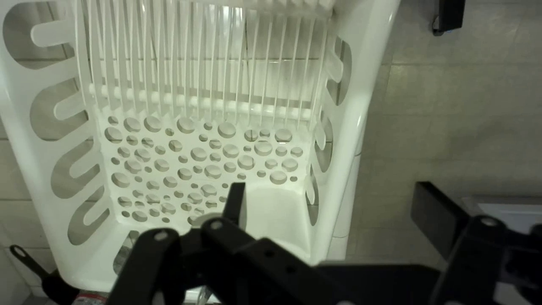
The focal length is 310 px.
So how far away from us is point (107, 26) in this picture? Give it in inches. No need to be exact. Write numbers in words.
Fourteen inches

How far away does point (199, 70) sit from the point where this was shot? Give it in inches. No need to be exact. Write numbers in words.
Fifteen inches

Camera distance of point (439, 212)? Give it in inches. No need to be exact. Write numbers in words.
Five inches

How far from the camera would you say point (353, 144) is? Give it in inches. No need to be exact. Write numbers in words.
Twelve inches

